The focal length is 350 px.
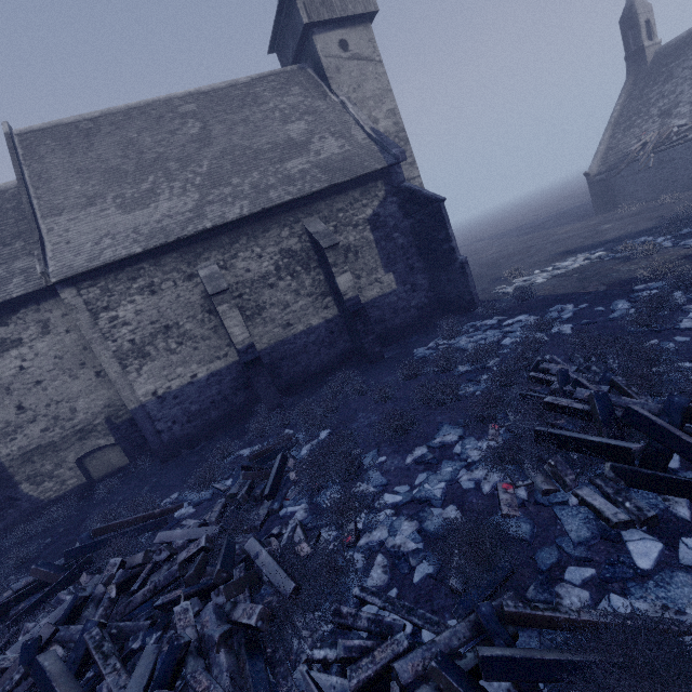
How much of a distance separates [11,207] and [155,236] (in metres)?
6.28

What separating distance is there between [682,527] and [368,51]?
20.1m

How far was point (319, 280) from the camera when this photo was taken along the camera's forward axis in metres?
13.8

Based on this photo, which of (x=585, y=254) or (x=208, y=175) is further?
(x=585, y=254)

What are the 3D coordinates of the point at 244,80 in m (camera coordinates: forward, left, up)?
(15.62, 4.56, 11.98)

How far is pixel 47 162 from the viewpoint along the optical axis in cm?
1276

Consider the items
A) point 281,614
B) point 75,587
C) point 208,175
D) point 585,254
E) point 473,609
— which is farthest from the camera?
point 585,254

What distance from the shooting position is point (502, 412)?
21.8 feet

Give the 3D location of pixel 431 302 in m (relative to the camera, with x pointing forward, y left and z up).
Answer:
(15.61, -3.88, 1.98)

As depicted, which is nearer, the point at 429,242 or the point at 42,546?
the point at 42,546

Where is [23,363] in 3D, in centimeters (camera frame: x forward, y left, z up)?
(1138, 1061, -59)

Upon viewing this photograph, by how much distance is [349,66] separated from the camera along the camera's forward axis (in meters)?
15.9

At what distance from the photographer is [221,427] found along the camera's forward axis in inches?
512

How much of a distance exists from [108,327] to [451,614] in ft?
40.9

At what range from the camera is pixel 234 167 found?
1353 cm

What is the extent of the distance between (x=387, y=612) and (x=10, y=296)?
13.6m

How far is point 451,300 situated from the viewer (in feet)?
50.1

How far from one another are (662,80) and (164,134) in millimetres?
31061

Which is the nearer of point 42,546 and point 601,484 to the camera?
point 601,484

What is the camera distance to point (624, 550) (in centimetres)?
374

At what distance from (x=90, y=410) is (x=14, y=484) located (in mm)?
3209

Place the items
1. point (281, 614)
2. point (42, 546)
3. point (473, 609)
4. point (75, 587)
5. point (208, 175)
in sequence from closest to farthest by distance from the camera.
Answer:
point (473, 609), point (281, 614), point (75, 587), point (42, 546), point (208, 175)

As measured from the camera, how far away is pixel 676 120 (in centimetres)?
2112
